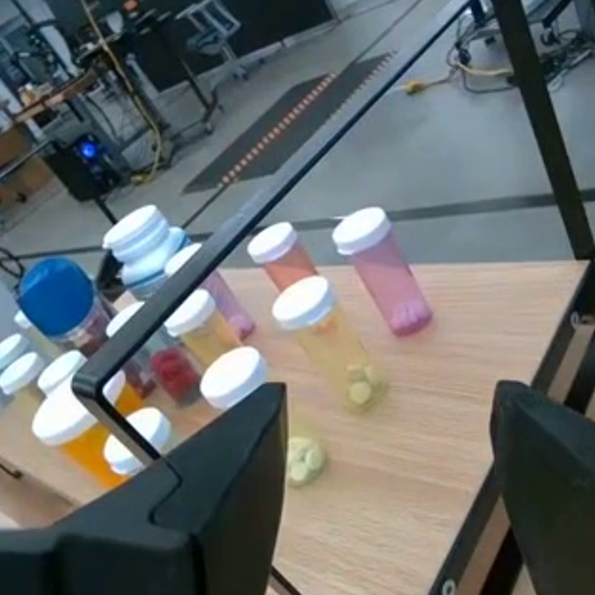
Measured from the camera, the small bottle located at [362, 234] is 277mm away.
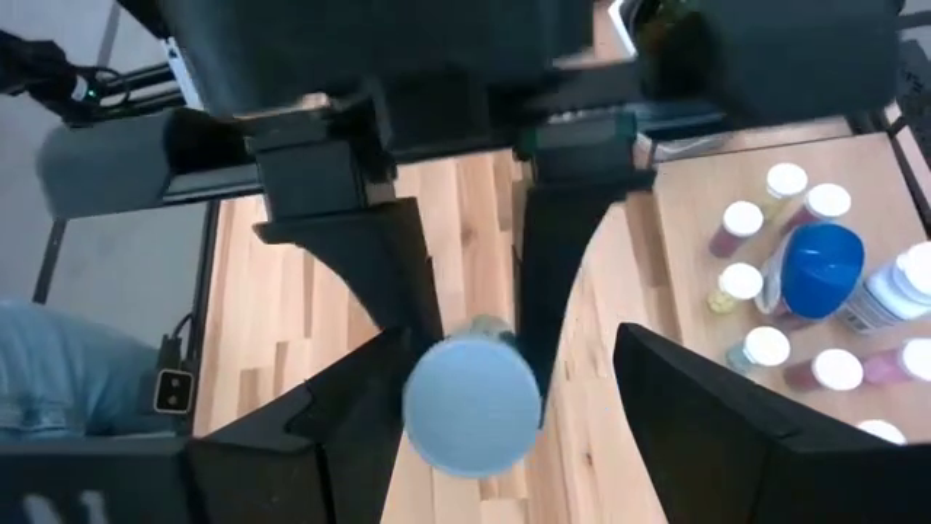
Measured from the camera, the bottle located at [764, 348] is 321mm away.
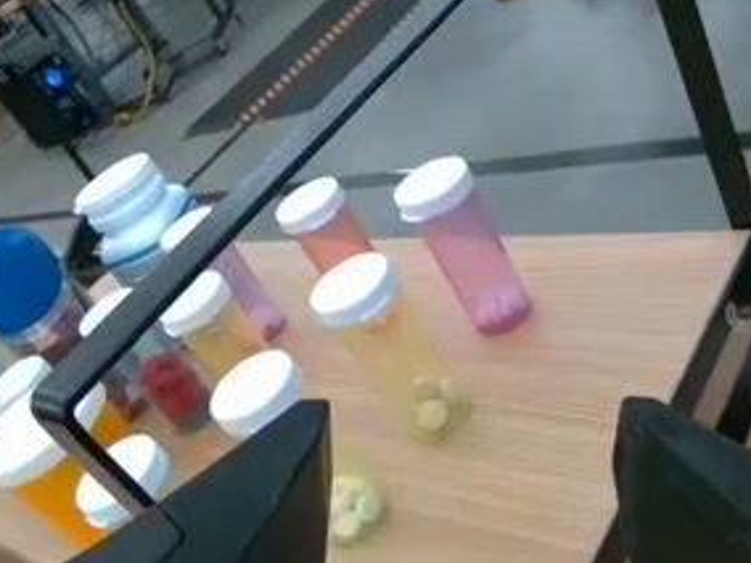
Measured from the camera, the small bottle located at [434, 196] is 277mm away.
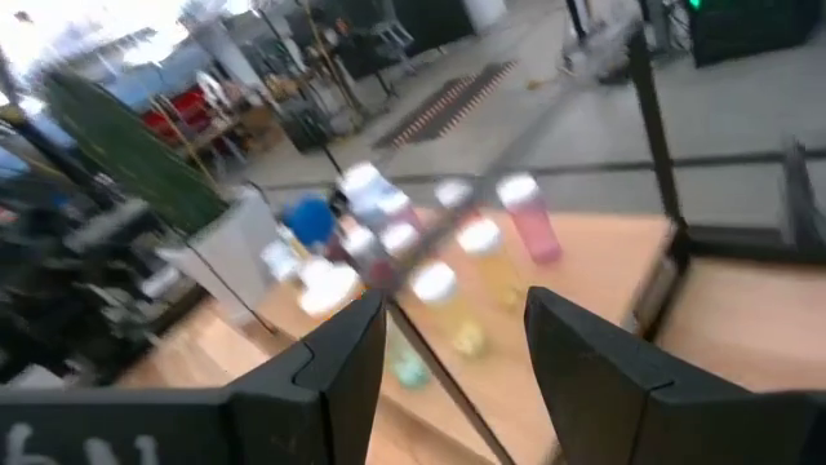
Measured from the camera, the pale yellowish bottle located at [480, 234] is 268mm away.
